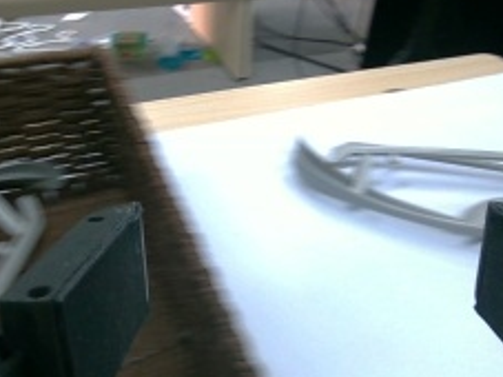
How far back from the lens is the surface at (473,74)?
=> 69.2 centimetres.
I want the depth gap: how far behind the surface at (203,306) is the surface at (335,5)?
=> 179.4 centimetres.
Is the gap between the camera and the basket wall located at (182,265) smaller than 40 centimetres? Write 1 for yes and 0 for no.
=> 1
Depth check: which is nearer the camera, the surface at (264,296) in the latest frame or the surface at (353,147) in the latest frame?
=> The surface at (264,296) in the latest frame.
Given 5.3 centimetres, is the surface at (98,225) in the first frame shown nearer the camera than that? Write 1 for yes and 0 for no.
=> 0
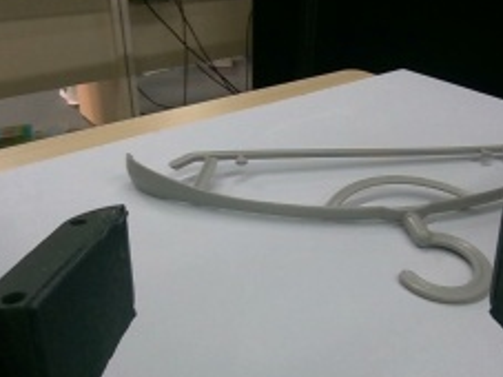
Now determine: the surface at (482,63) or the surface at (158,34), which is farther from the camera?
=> The surface at (158,34).
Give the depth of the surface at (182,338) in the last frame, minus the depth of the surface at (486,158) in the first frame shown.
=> -18.8 centimetres.
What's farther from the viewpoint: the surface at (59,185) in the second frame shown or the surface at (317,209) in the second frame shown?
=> The surface at (59,185) in the second frame shown.
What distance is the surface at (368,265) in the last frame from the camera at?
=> 31.3 centimetres.
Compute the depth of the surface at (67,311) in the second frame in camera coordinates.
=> 7.5 centimetres.
